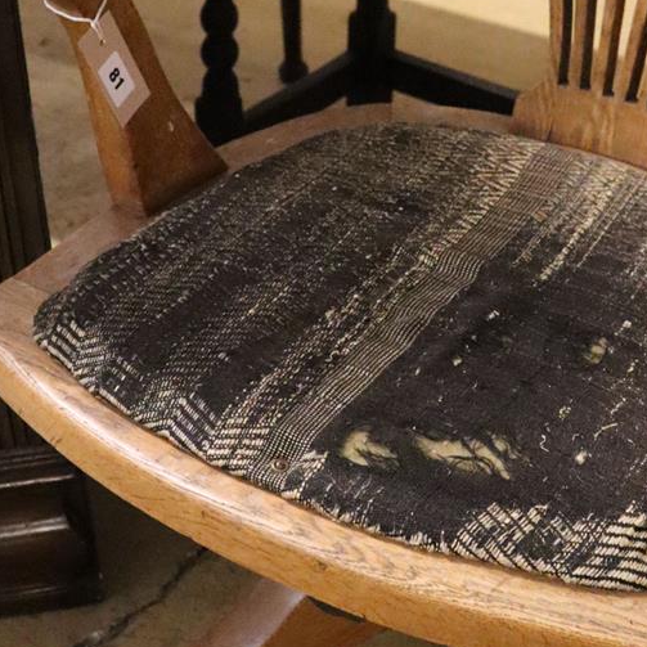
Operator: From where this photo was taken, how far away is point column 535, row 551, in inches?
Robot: 44.3 in
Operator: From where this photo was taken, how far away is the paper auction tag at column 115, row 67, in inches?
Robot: 51.3 in
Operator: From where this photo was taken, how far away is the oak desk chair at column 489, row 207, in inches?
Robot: 54.0 in
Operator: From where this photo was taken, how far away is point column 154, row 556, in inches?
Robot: 68.5 in
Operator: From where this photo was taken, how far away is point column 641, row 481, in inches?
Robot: 45.6 in
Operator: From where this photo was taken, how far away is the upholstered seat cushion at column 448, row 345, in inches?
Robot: 49.0 in
